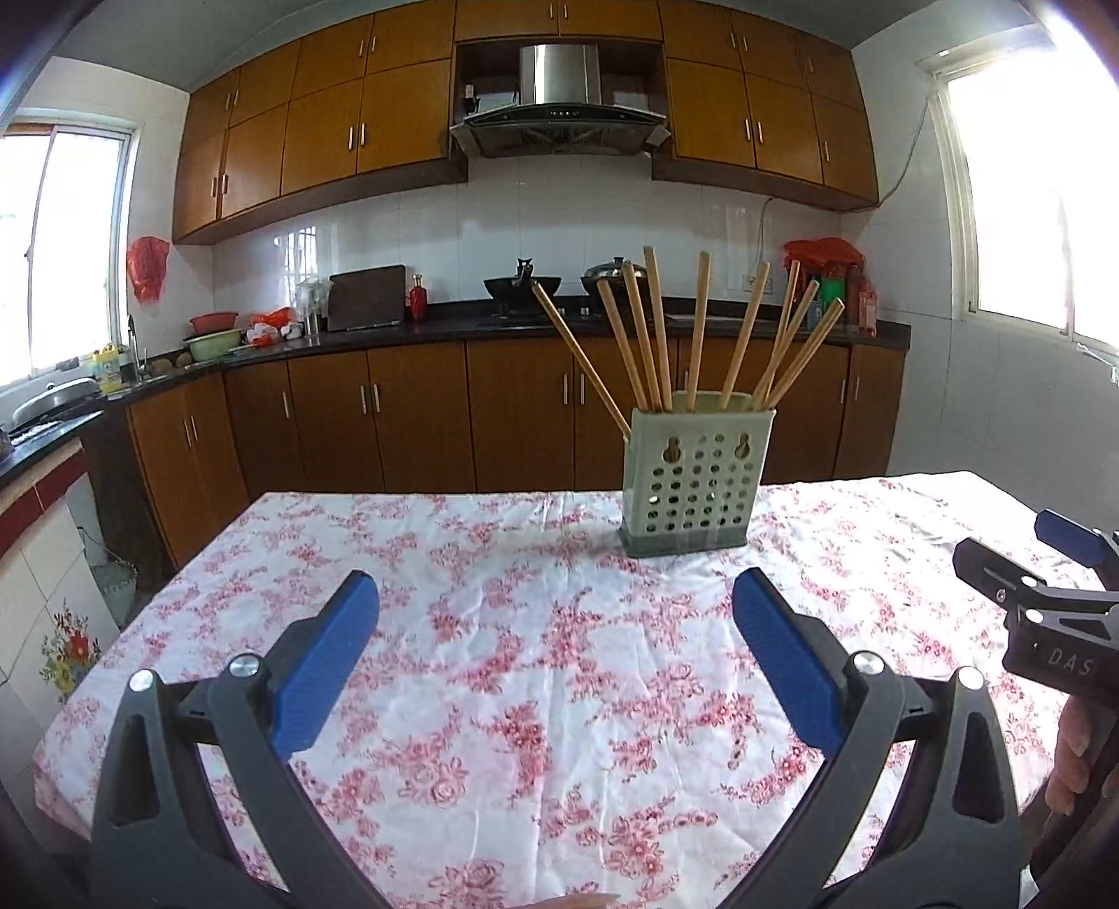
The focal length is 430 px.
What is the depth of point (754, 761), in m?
0.181
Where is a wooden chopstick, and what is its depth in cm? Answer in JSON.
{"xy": [666, 396], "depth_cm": 33.0}
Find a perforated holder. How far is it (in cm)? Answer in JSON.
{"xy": [693, 468], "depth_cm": 36.7}
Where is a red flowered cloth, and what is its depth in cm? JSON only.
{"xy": [557, 714], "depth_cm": 23.0}
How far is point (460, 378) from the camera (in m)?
1.489
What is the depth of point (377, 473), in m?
1.608
